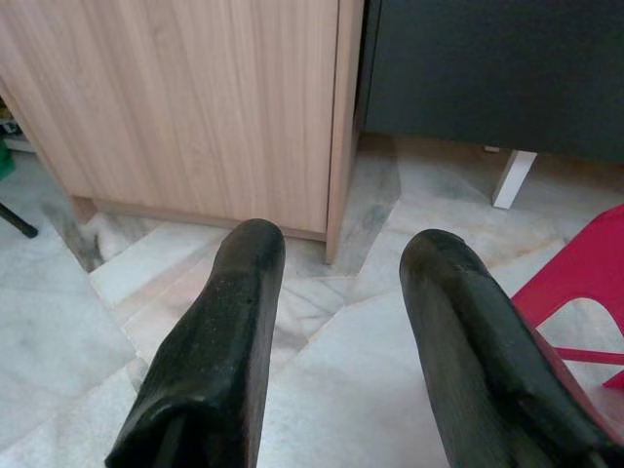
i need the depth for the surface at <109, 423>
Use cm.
59.5 centimetres
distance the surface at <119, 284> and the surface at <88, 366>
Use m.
0.167 metres
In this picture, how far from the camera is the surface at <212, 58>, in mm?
536 millimetres
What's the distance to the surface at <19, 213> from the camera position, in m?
0.892 metres
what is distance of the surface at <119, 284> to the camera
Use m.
0.767 metres
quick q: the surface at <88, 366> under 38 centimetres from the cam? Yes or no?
No
